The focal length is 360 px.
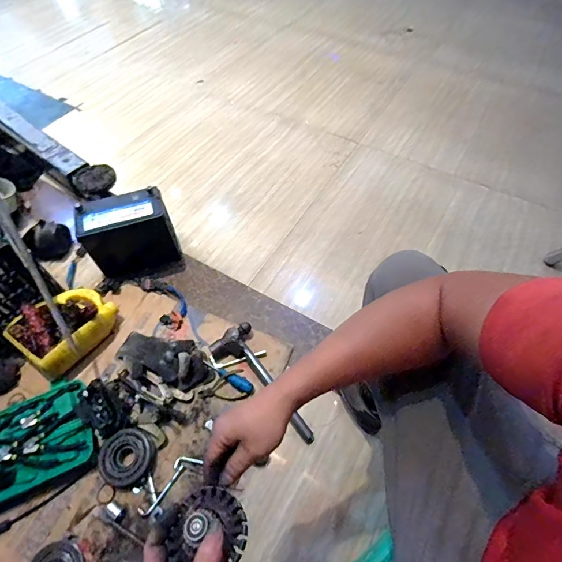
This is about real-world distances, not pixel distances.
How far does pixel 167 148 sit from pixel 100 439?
138.8 centimetres

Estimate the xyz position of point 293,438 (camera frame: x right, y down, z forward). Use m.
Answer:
(0.030, 0.369, 0.835)

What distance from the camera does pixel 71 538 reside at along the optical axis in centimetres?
72.7

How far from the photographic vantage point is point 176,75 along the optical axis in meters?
1.744

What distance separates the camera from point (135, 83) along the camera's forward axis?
1.727 m

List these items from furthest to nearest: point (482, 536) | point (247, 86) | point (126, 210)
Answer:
1. point (247, 86)
2. point (126, 210)
3. point (482, 536)

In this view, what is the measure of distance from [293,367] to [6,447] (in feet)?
2.606

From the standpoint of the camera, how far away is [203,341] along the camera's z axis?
0.964m

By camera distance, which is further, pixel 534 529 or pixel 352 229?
pixel 352 229

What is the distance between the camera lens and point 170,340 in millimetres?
959

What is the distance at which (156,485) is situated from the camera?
0.781m

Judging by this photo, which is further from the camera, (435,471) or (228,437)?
(435,471)

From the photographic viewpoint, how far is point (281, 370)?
0.929m

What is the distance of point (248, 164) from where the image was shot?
4.486 ft

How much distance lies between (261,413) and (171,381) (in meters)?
0.558

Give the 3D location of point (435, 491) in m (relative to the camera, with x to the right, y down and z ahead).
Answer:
(0.191, 0.260, 0.439)

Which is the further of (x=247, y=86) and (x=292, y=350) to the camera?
(x=247, y=86)

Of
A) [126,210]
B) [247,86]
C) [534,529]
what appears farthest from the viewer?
[247,86]

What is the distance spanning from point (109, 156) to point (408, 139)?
4.527 feet

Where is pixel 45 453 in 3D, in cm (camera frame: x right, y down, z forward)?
(-52.5, 38.3, 79.2)

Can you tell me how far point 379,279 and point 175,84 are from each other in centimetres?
168.4

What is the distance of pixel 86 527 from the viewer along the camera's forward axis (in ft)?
2.423

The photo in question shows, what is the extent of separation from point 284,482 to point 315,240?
68.4 cm
